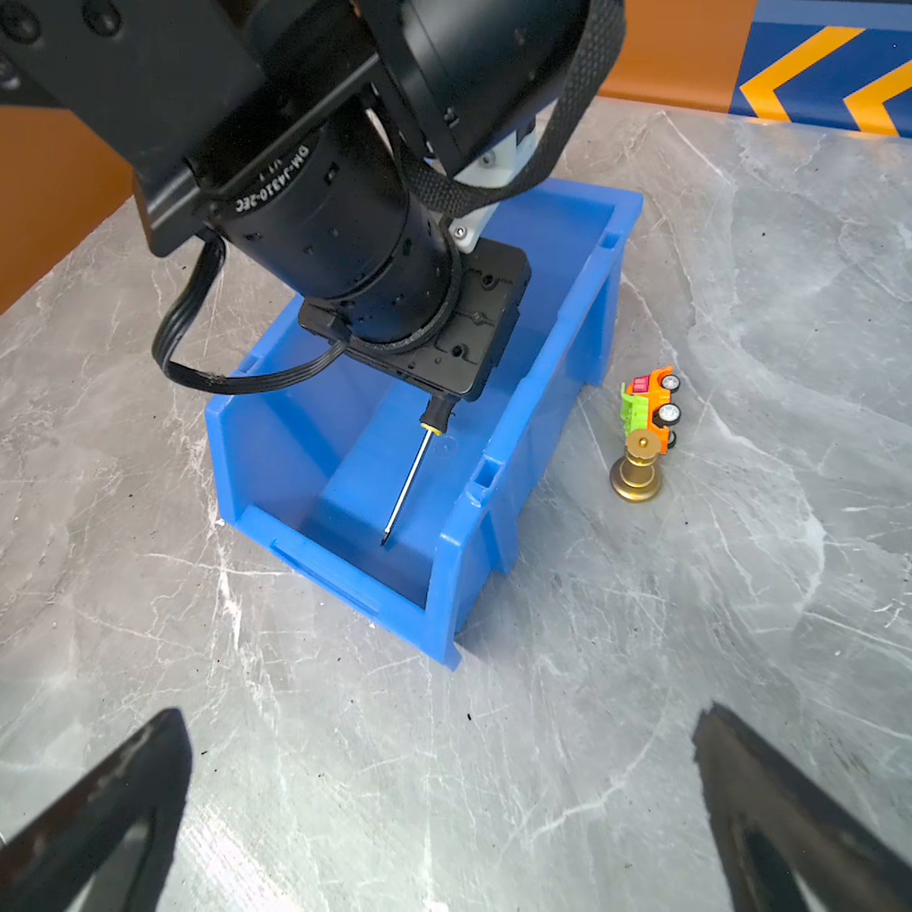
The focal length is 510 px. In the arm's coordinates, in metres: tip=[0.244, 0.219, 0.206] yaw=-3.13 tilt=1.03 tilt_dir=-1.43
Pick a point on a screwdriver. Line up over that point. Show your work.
Screwdriver: pixel (431, 429)
Spot straight below the gripper: (518, 759)
Offset right in the picture ≈ -0.034 m
Offset up in the picture ≈ 0.159 m
Picture right, in the arm's axes = (cos(yaw), sin(yaw)) = (cos(-3.13), sin(-3.13)) = (-1.000, -0.012)
Picture up, in the arm's axes = (-sin(yaw), cos(yaw)) = (0.012, -1.000)
Move = offset right × picture right + offset up × picture up = -0.034 × (-1.000, -0.012) + 0.159 × (0.012, -1.000) = (0.036, -0.159) m
Goal = tip + move = (0.244, 0.219) + (0.036, -0.159) = (0.280, 0.060) m
Length of the move = √(0.036² + (-0.159)²) = 0.163 m
Lined up before moving (within 0.02 m)? 0.163 ≥ 0.02, so no
